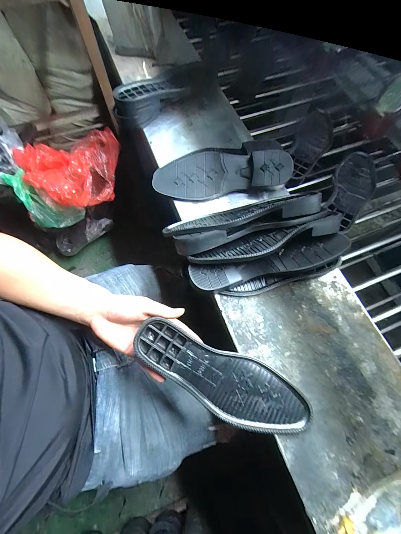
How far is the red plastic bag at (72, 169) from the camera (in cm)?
74.5
